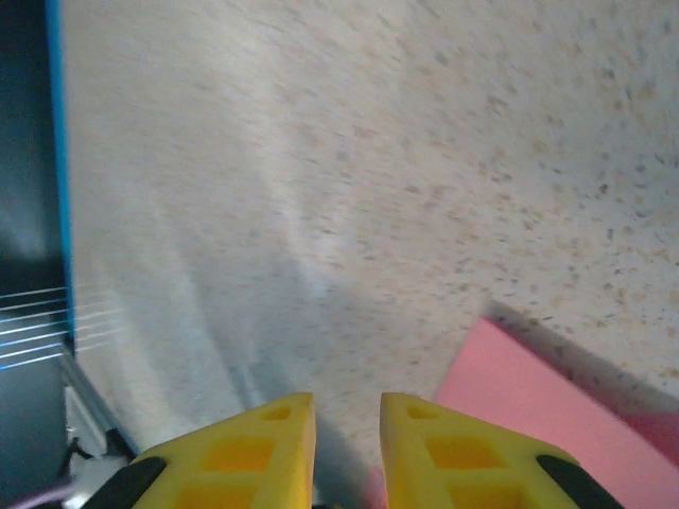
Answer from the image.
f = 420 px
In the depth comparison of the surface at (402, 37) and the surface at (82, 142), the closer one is the surface at (402, 37).
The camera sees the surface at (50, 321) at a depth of 62 centimeters.
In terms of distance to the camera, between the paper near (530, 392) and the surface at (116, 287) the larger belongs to the surface at (116, 287).
